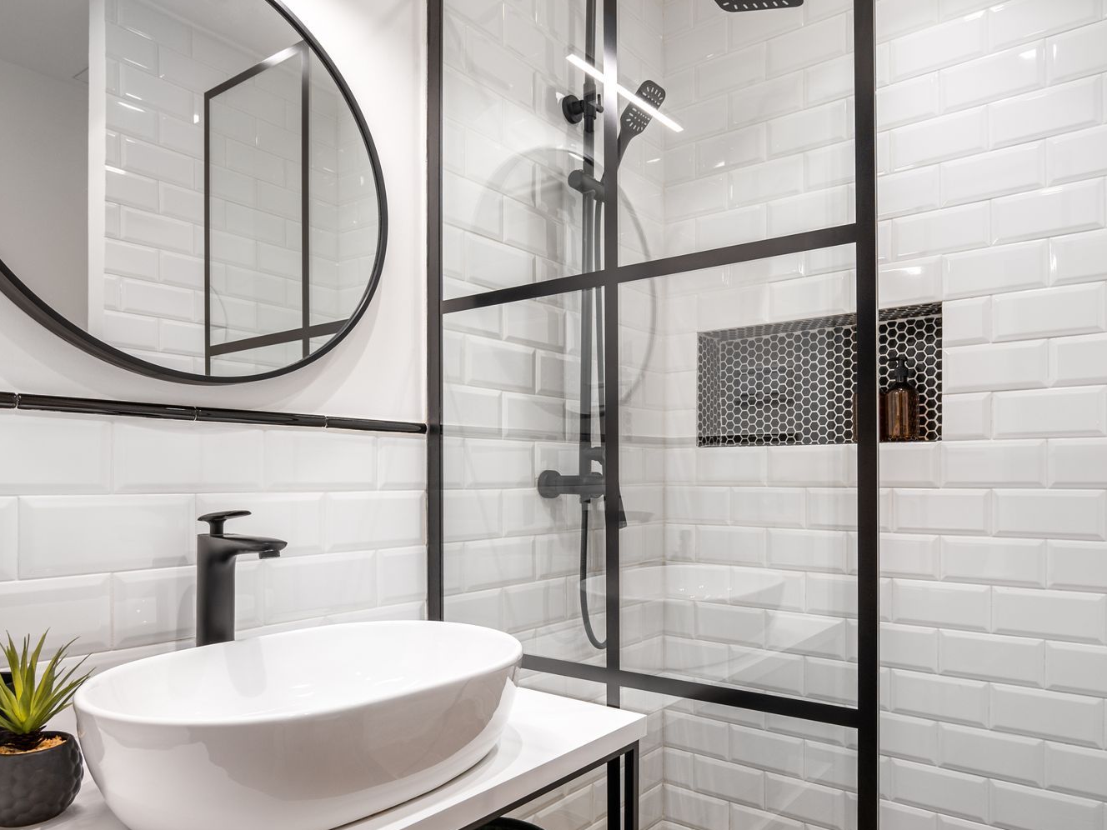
- Find the depth of the beveled white tile at 2,452.
- 87.1 centimetres
- Find the depth of the black textured planter pot at 28,783.
- 72.2 centimetres
- Find the depth of the small potted plant at 23,738.
- 75.0 centimetres
